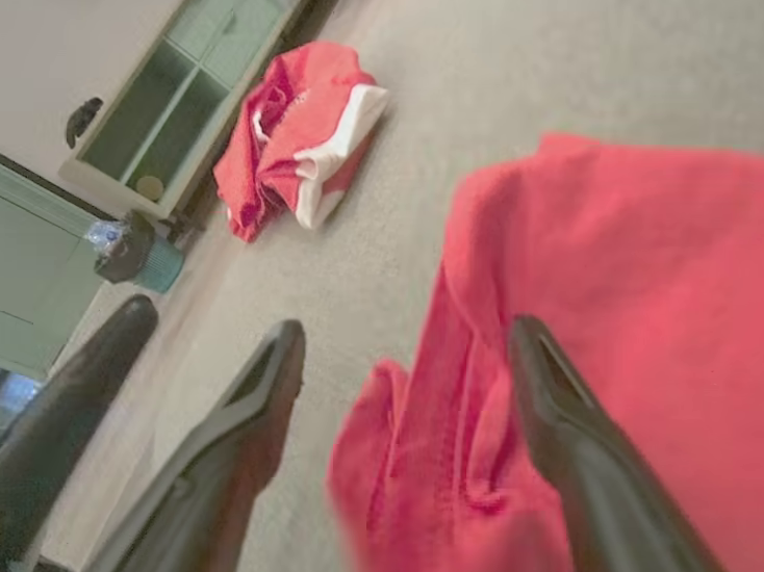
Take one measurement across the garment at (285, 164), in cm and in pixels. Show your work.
Physical size ≈ 17.8 cm
Edge pixels: (251, 240), (341, 45)
Apparent size = sqrt((341 - 251)^2 + (240 - 45)^2) = 215 px
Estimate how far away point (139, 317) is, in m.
0.20
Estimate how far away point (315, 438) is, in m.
0.24
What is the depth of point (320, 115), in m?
0.35
